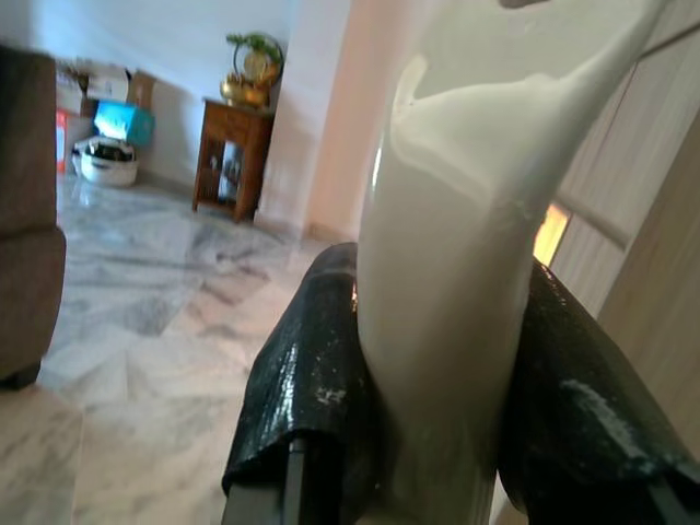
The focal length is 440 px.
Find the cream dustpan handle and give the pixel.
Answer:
(470, 242)

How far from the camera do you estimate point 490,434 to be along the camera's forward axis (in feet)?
0.200

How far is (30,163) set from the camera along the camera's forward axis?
2.968ft

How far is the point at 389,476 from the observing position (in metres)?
0.063

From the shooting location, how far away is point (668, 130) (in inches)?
31.70

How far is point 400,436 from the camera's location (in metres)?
0.061

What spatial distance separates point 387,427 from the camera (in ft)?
0.199

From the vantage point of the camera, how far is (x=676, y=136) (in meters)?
0.771

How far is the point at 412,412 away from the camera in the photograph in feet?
0.194

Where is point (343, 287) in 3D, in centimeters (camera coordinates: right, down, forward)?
(-0.1, 0.4, 6.3)

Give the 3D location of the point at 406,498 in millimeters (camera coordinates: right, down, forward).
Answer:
(8, 34, 64)
